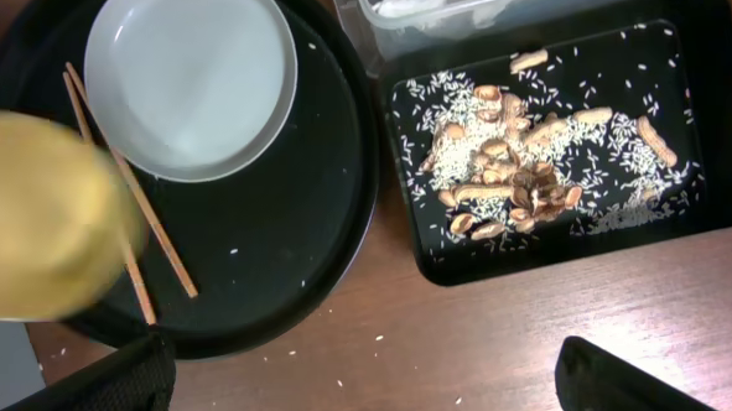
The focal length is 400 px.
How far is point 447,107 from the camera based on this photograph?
35.1cm

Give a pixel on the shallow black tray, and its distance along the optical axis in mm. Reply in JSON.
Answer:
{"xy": [715, 134], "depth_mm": 332}

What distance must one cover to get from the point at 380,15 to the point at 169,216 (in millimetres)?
253

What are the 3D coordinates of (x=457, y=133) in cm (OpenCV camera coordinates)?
(7.9, -6.3, 34.8)

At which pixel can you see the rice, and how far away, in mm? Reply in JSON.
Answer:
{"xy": [466, 134], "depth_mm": 349}

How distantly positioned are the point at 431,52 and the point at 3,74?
1.257 feet

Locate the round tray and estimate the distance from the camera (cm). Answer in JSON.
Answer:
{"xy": [280, 271], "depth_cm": 36.1}

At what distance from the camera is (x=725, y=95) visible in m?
0.318

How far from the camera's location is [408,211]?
33.3 centimetres

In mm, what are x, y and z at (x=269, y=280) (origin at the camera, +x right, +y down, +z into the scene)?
(-87, 68, 362)

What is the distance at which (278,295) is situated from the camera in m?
0.362

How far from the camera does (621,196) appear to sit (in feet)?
1.139

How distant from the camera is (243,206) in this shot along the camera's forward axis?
1.187 ft

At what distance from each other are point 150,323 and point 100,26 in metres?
0.268

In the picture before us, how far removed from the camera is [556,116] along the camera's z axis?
34.7 cm

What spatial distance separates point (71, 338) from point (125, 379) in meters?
0.392

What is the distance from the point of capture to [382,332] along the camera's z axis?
0.363m

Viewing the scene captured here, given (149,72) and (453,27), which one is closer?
(453,27)

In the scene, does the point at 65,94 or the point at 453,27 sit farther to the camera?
the point at 65,94
